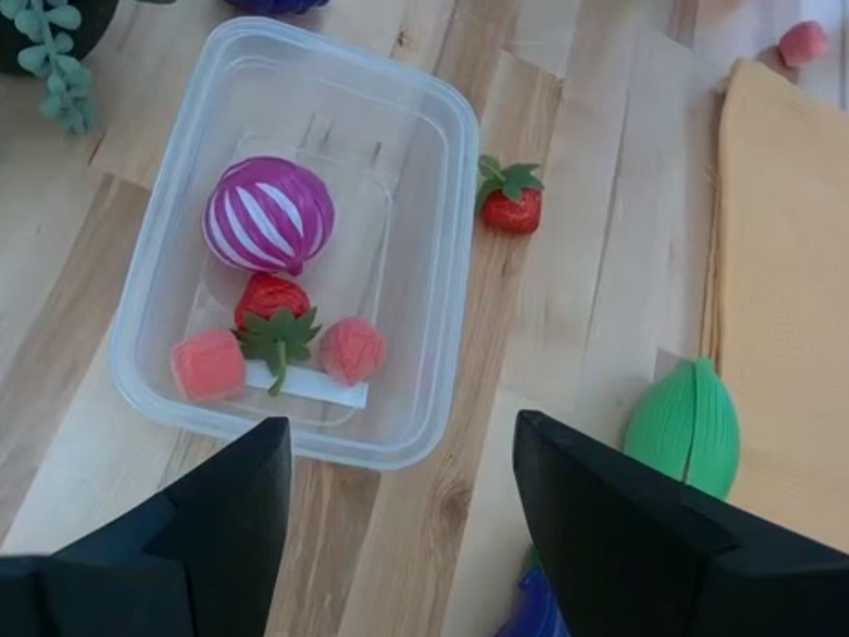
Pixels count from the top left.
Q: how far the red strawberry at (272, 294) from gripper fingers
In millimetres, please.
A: 139 mm.
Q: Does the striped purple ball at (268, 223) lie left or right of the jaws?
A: Should be left.
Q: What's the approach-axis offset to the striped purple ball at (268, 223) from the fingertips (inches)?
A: Estimated 5.1 in.
